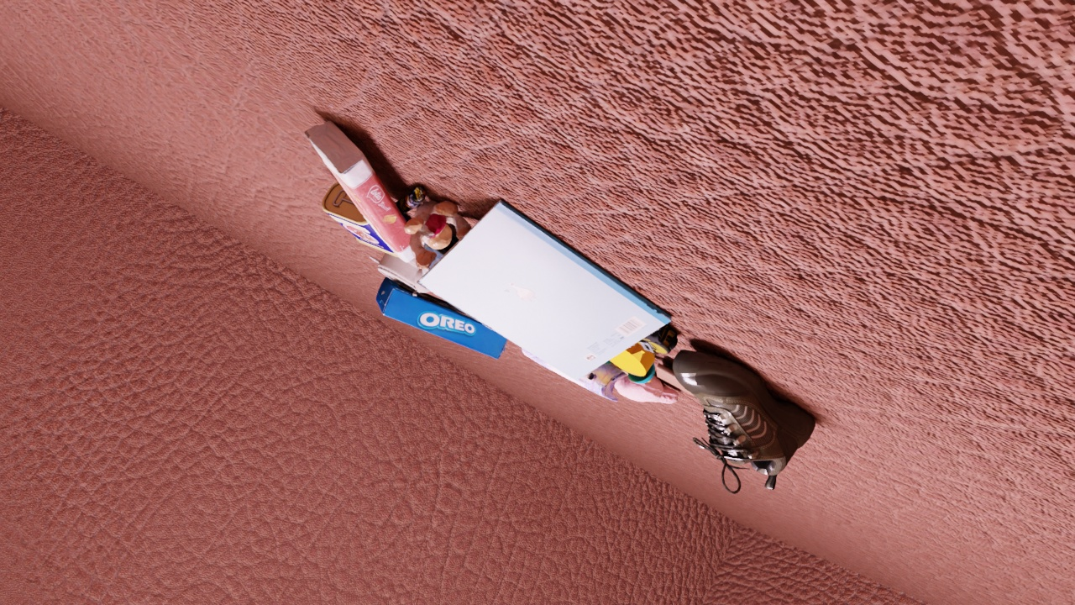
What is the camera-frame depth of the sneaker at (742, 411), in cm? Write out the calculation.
Edges: (671, 362), (794, 454)
Physical size across the line of sight ≈ 19.7 cm
Size in pixels = sqrt((794 - 671)^2 + (454 - 362)^2) = 154 px
Focal length ≈ 770 px
Distance from the camera = focal length * physical size / size in pixels = 770 * 19.7 / 154 = 98.5 cm
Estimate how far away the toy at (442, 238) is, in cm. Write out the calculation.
Edges: (410, 248), (458, 206)
Physical size across the line of sight ≈ 7.9 cm
Size in pixels = sqrt((458 - 410)^2 + (248 - 206)^2) = 64 px
Distance from the camera = focal length * physical size / size in pixels = 770 * 7.9 / 64 = 95.0 cm
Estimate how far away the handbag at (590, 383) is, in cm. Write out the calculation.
Edges: (522, 352), (617, 397)
Physical size across the line of sight ≈ 16.9 cm
Size in pixels = sqrt((617 - 522)^2 + (397 - 352)^2) = 105 px
Distance from the camera = focal length * physical size / size in pixels = 770 * 16.9 / 105 = 123.9 cm
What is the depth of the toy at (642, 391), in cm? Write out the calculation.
Edges: (613, 387), (678, 392)
Physical size across the line of sight ≈ 11.0 cm
Size in pixels = sqrt((678 - 613)^2 + (392 - 387)^2) = 65 px
Distance from the camera = focal length * physical size / size in pixels = 770 * 11.0 / 65 = 130.3 cm
